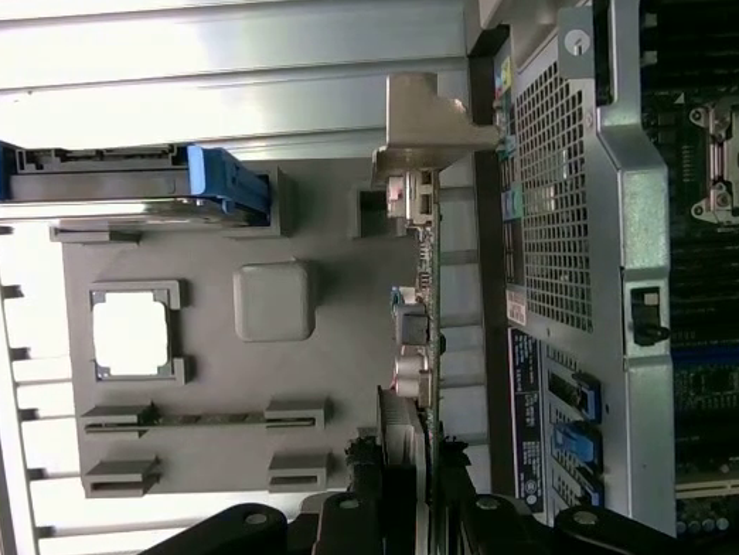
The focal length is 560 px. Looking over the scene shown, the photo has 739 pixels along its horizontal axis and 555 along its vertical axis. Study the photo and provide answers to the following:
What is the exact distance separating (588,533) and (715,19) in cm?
34.0

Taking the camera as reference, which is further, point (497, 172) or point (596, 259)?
point (497, 172)

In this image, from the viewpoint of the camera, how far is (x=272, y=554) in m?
0.099

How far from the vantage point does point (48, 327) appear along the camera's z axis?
0.353 metres

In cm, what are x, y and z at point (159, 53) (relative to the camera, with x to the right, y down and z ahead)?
(-12.9, -13.7, 34.6)

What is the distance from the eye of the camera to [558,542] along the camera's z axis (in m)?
0.101

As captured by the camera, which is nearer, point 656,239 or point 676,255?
point 656,239

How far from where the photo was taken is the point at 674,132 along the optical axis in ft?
1.077

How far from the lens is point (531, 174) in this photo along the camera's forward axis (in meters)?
0.277

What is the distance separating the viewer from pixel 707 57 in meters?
0.325

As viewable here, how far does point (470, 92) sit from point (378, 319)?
14.7cm

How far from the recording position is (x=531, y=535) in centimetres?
9.5

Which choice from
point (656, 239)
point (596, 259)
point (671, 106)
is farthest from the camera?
point (671, 106)

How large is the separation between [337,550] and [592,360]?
0.155 meters

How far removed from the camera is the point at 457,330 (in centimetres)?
35.5

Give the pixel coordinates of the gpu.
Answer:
(414, 329)

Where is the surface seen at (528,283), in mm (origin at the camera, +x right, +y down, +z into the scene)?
(84, 4, 294)

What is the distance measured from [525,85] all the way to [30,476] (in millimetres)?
384
